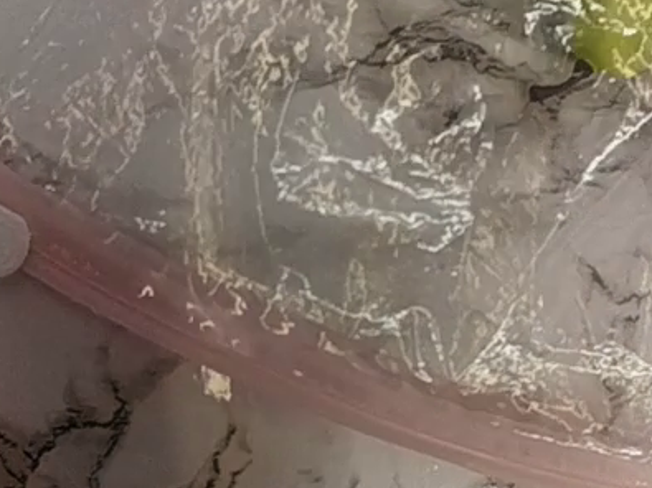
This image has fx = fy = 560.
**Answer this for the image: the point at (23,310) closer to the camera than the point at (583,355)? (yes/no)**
Yes.

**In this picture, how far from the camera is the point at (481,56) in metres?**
0.143

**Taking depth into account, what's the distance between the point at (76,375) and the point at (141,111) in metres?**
0.057

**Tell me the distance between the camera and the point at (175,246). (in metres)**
0.115

